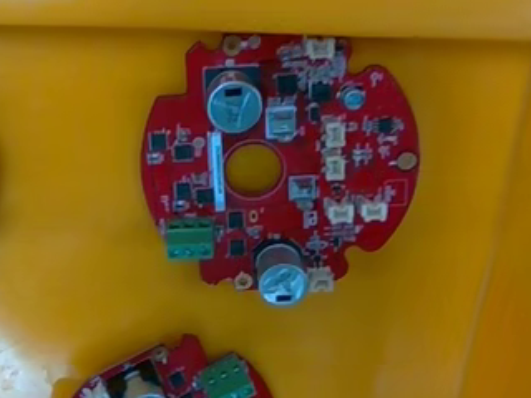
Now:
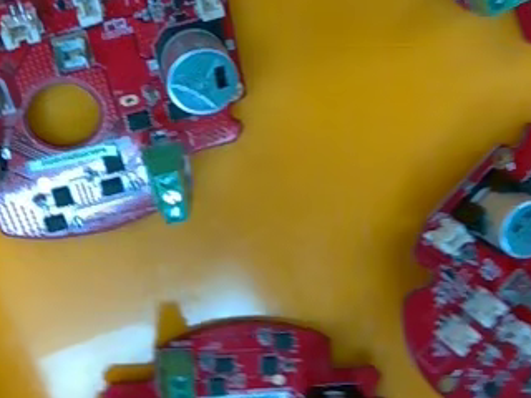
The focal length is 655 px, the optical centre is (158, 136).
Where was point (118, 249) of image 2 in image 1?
out of view
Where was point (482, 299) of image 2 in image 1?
out of view
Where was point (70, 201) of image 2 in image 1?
out of view
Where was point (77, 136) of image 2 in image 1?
out of view
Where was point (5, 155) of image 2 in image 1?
out of view
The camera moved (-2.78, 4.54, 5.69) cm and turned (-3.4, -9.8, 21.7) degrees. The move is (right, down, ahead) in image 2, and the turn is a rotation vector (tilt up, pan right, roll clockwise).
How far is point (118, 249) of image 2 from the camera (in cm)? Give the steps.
Match in image 1: out of view, so can't triangulate
Depth ≈ 18.6 cm
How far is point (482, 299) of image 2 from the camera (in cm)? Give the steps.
Match in image 1: out of view, so can't triangulate
Depth ≈ 18.1 cm
